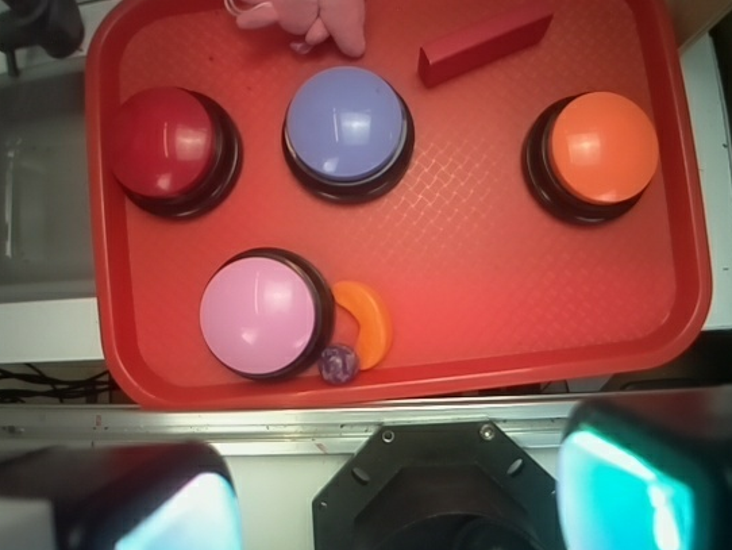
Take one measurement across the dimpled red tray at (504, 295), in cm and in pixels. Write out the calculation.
Real span ≈ 41.6 cm
Opposite edges: (92, 200), (695, 170)
Span in the image = √((695 - 92)² + (200 - 170)²) = 604 px
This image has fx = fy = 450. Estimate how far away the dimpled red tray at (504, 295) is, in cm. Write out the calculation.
Distance from the camera = focal length × real span / span in the image = 450 × 41.6 / 604 = 31.0 cm
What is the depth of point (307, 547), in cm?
29.3
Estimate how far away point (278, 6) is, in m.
0.281
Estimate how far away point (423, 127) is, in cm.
30.8
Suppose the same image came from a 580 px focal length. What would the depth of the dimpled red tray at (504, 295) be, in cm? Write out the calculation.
Distance from the camera = focal length × real span / span in the image = 580 × 41.6 / 604 = 39.9 cm
